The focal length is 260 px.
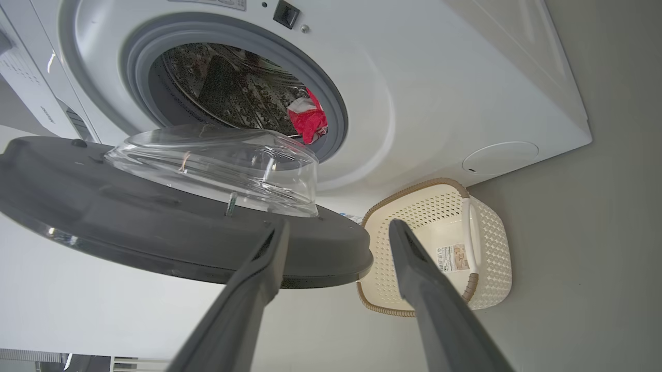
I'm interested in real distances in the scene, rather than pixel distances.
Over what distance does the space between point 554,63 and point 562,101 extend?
94 millimetres

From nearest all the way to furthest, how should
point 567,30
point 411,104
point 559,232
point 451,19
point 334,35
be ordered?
point 451,19 < point 334,35 < point 411,104 < point 559,232 < point 567,30

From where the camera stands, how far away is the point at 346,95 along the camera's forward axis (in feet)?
1.145

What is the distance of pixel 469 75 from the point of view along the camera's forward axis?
275 mm

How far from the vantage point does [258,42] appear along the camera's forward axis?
0.283m

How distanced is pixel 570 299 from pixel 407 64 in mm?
402

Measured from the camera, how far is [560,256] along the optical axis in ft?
1.243

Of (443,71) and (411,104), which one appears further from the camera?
(411,104)

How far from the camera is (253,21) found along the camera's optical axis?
0.869ft

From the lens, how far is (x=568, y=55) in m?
0.438

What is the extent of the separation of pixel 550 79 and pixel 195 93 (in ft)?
1.960

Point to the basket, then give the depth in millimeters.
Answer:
[491,238], 394 millimeters

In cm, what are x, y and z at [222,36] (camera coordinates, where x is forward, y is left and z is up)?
(27.9, 12.0, 16.7)

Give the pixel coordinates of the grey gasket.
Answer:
(336, 119)

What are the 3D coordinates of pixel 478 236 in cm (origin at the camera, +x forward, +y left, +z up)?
(36.5, -21.4, -7.2)

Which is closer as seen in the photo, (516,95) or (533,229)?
(516,95)

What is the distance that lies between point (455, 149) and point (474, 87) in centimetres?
13.2

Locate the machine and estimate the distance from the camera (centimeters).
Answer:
(439, 93), 30.3 centimeters

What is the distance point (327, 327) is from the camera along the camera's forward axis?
85.8 centimetres

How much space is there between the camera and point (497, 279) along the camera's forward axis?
14.86 inches
